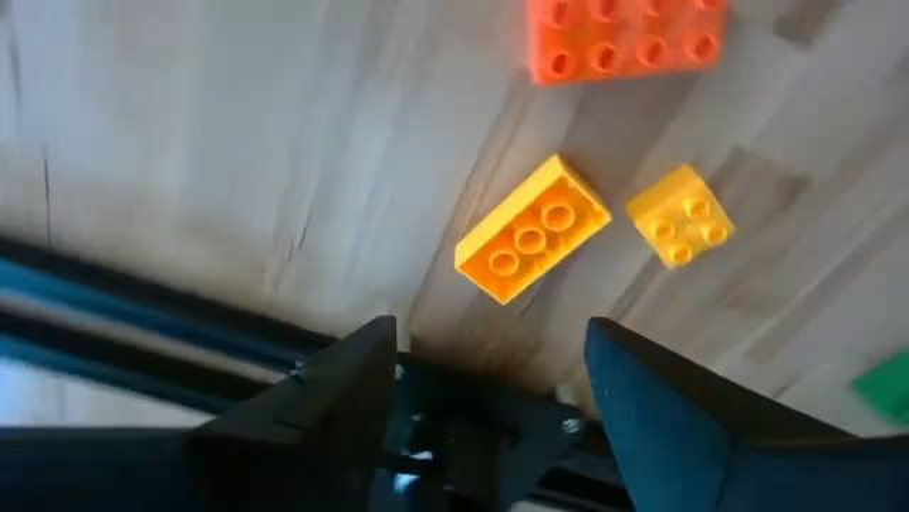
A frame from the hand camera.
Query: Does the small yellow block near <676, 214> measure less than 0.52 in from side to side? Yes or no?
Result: no
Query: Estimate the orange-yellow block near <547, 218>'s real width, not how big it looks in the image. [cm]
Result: About 3.5 cm, judging by the image.
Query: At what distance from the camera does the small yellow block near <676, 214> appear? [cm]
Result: I'd say 18.9 cm.
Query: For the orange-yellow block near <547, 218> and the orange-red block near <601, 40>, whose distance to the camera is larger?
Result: The more distant is the orange-yellow block.
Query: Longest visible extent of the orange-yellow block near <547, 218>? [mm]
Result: That's around 63 mm.
